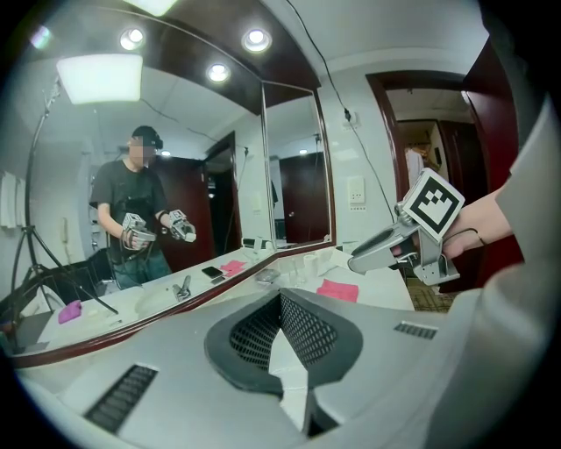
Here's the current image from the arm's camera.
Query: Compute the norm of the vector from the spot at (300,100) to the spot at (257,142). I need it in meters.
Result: About 0.472 m.
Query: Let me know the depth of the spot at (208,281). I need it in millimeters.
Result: Somewhere near 639 mm.
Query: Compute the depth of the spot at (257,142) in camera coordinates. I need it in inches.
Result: 38.8 in from the camera.
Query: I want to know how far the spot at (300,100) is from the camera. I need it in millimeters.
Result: 775 mm from the camera.
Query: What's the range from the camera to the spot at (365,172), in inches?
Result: The camera is 24.8 in from the spot at (365,172).
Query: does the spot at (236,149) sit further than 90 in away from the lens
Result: No.
